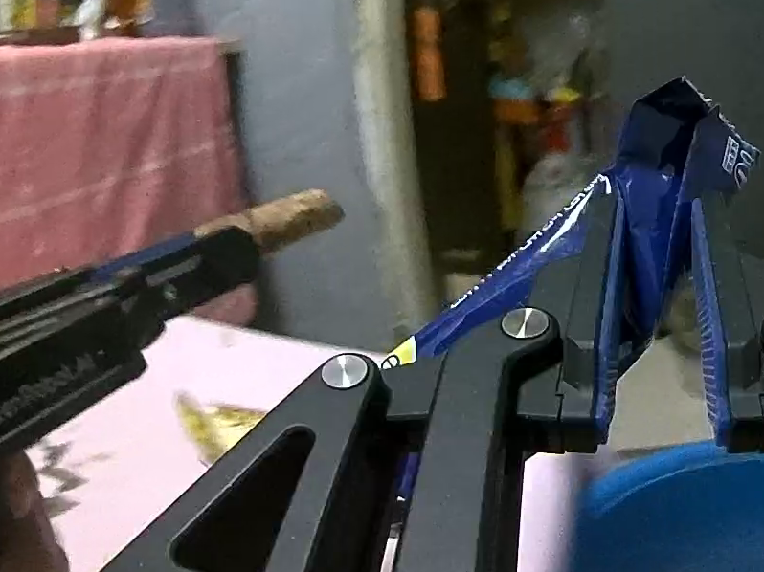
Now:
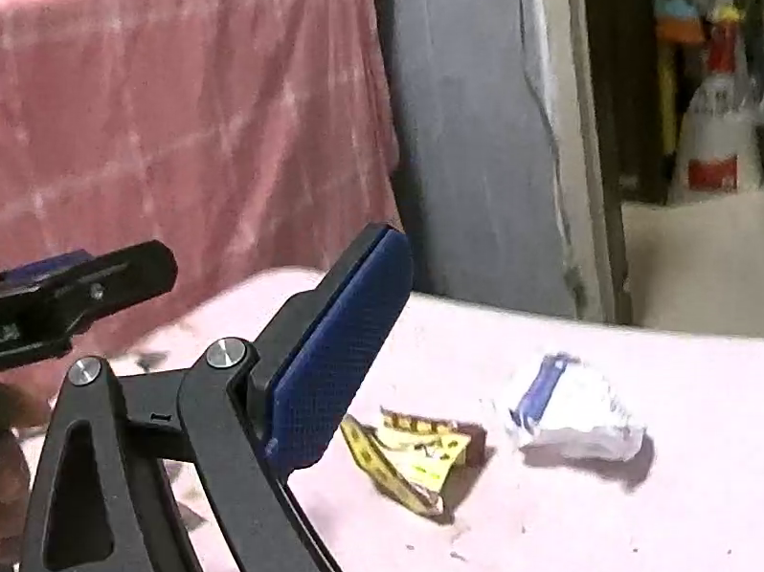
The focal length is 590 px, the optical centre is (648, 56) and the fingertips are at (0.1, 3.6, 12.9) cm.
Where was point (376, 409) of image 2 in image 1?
[209, 403]
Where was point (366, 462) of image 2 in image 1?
[193, 434]
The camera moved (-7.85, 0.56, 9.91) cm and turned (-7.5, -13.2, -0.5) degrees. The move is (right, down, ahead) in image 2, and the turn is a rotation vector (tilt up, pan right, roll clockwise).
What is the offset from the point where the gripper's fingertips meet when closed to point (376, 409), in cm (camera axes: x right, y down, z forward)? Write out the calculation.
In image 1: (209, 403)
Lens distortion: too large to triangulate
Estimated depth ≈ 25.7 cm
Right of the camera ≈ -15.0 cm
Down from the camera ≈ 19.6 cm
From the fingertips = (right, down, depth) - fingertips = (-15.0, 19.6, 25.7) - (0.1, 3.6, 12.9) = (-15.1, 16.0, 12.8) cm
Would closing now pinch that exact spot? no
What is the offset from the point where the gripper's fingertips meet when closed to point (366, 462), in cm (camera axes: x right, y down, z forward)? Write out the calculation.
In image 1: (193, 434)
Lens distortion: too large to triangulate
Estimated depth ≈ 19.6 cm
Right of the camera ≈ -12.8 cm
Down from the camera ≈ 18.4 cm
From the fingertips = (right, down, depth) - fingertips = (-12.8, 18.4, 19.6) - (0.1, 3.6, 12.9) = (-12.9, 14.8, 6.7) cm
Would closing now pinch that exact spot? no
